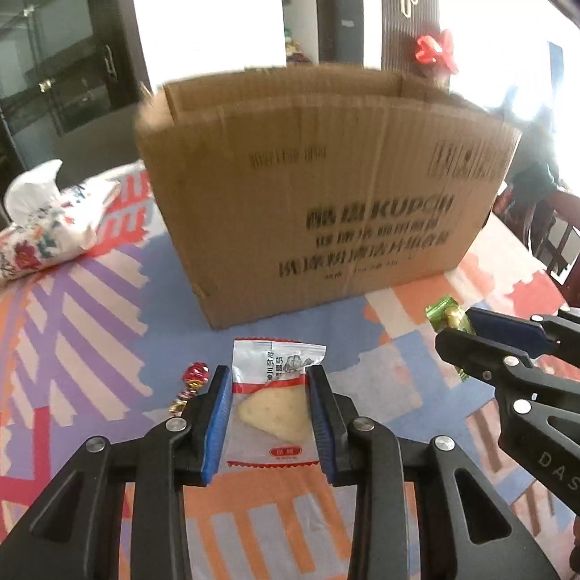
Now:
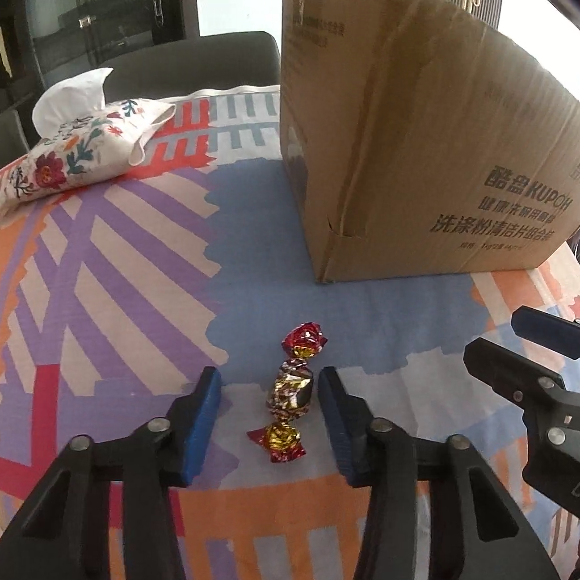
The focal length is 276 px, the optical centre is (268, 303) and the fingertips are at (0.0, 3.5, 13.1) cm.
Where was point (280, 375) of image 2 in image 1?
[177, 402]
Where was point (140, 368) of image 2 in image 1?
[99, 404]
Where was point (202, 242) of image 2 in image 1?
[135, 308]
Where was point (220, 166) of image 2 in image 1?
[152, 239]
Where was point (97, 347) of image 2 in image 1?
[72, 391]
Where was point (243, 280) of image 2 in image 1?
[162, 335]
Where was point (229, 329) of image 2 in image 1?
[153, 372]
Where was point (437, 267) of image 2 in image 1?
[318, 298]
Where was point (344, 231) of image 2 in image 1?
[205, 292]
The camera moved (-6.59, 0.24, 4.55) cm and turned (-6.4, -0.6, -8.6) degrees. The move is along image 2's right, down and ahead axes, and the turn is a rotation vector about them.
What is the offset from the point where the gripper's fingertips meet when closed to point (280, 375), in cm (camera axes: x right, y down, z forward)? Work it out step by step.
Same point in image 1: (177, 402)
Lens distortion: too large to triangulate
Depth by eye ≈ 11.1 cm
Right of the camera = (x - centre x) * depth / focal length = (280 - 268) * 11.1 / 276 = 0.5 cm
Down from the camera = (y - centre y) * depth / focal length = (375 - 303) * 11.1 / 276 = 2.9 cm
Offset = (right, down, depth) - fingertips = (0.5, 2.9, 11.1) - (0.0, 3.5, 13.1) = (0.5, -0.6, -2.0) cm
Is that point where the fingertips would close? maybe
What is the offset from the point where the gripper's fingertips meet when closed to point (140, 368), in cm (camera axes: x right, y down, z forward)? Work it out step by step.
Same point in image 1: (99, 404)
Lens distortion: too large to triangulate
Depth by eye ≈ 12.8 cm
Right of the camera ≈ -6.6 cm
Down from the camera ≈ 3.3 cm
Offset = (right, down, depth) - fingertips = (-6.6, 3.3, 12.8) - (0.0, 3.5, 13.1) = (-6.6, -0.2, -0.3) cm
Is that point where the fingertips would close? no
